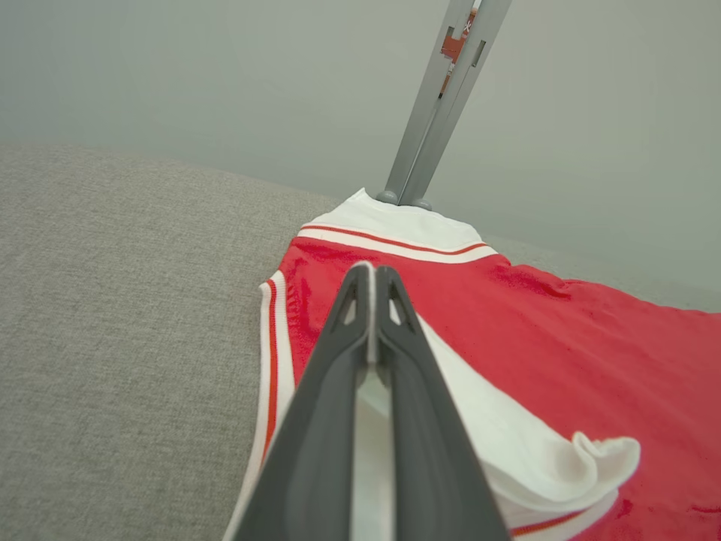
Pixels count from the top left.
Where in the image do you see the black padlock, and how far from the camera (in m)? can't see any black padlock
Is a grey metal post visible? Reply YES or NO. YES
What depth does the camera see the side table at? not in the image
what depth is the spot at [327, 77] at 0.522 meters
